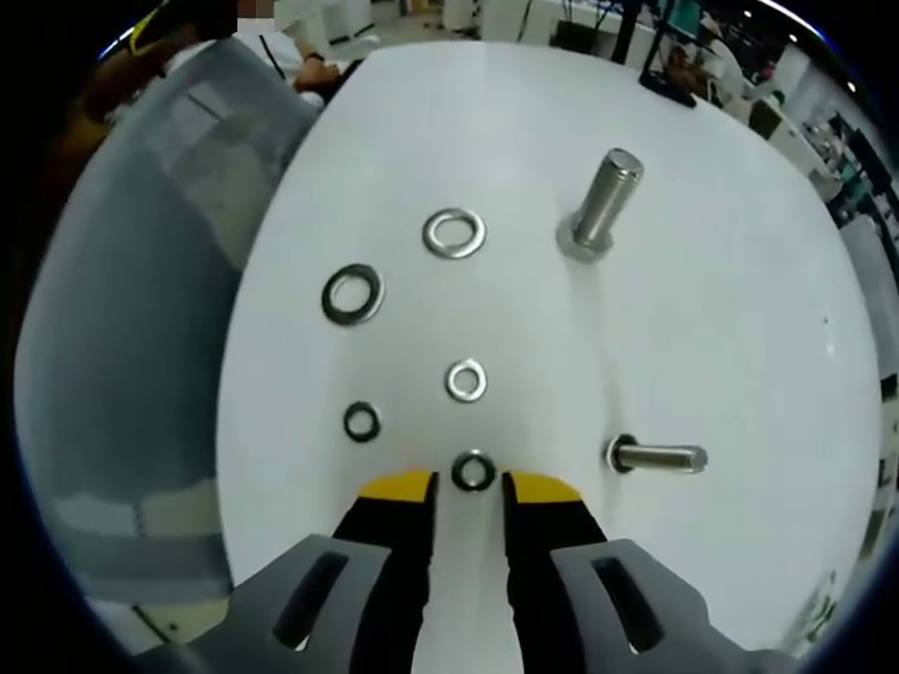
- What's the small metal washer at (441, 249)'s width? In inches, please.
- Approximately 1.4 in.
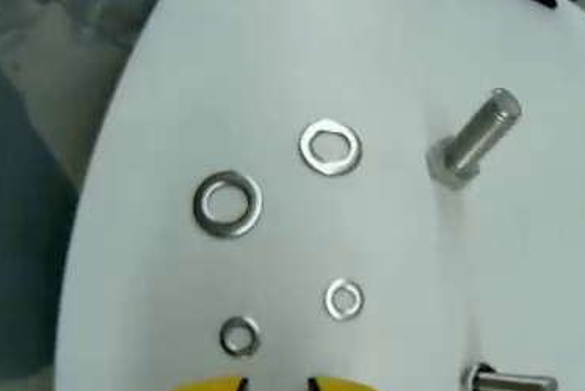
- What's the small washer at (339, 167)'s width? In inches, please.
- Approximately 1.4 in.
